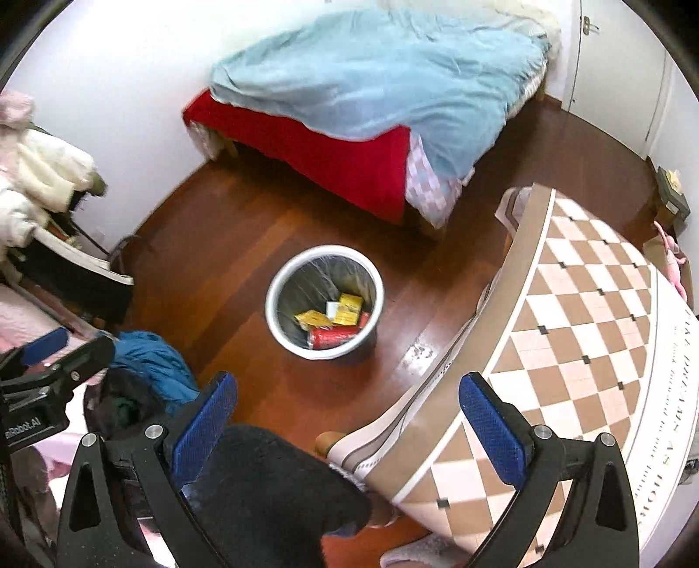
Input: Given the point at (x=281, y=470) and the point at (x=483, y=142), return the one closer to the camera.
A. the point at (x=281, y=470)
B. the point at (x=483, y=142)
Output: A
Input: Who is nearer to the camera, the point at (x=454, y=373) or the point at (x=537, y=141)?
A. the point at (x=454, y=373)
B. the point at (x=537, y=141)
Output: A
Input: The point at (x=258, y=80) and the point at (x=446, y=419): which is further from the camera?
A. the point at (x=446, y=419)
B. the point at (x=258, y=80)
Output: B
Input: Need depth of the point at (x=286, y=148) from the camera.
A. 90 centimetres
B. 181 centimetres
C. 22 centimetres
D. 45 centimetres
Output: A
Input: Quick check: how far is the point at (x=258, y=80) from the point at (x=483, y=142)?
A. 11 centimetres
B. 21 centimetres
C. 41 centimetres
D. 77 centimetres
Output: D
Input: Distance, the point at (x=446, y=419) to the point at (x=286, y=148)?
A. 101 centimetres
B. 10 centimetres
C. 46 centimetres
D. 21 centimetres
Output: A
